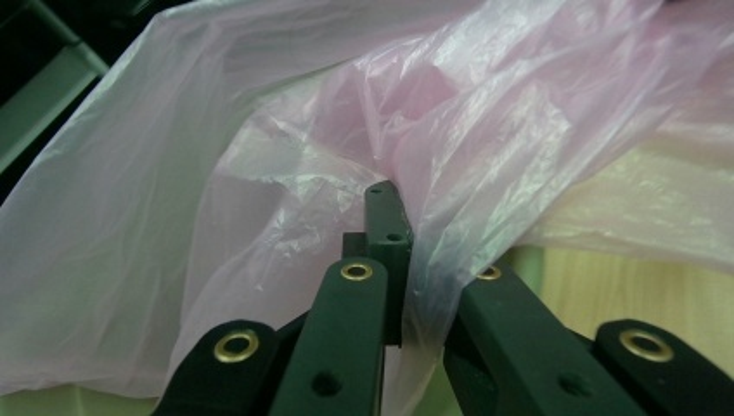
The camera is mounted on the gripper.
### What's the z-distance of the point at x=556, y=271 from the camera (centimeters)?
29.3cm

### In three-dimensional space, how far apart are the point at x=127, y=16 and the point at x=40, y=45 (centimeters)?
40.4cm

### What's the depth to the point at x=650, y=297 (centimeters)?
26.6cm

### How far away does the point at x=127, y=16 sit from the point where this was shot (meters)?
1.547m

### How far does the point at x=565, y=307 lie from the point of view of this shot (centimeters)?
27.7cm

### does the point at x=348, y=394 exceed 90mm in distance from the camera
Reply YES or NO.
NO

